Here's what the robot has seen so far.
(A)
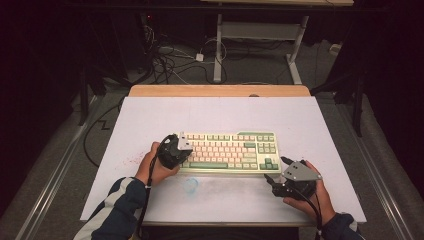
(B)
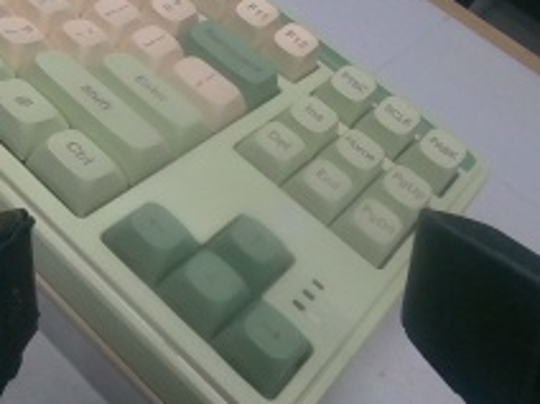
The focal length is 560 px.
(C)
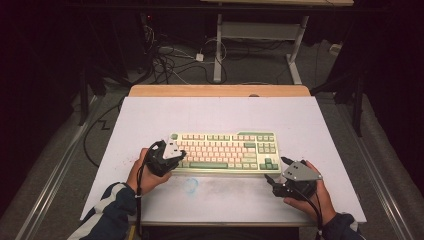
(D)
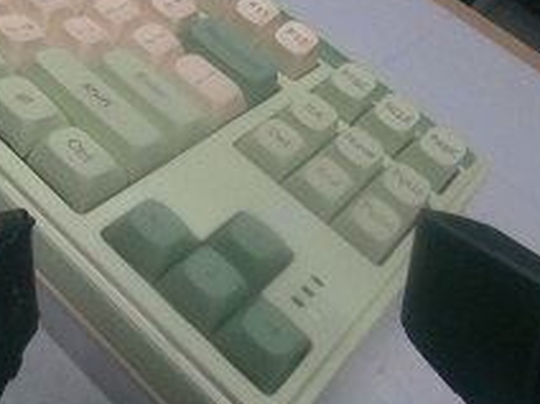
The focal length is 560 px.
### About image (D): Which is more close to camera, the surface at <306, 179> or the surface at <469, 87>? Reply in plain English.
Should be the surface at <306, 179>.

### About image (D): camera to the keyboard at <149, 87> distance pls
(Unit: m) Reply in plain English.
It's roughly 0.169 m from the lens.

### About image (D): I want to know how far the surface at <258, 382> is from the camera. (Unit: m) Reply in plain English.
Close to 0.128 m.

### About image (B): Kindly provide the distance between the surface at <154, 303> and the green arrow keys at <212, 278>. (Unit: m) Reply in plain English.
approx 0.016 m

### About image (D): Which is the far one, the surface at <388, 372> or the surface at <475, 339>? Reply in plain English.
the surface at <388, 372>

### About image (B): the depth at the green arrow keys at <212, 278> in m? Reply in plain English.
It's roughly 0.134 m from the lens.

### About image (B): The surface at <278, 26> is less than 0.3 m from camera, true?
yes

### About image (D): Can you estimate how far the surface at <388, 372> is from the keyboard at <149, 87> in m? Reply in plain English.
My estimate is 0.116 m.

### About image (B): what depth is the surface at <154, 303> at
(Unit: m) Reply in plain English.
Looks like 0.130 m.

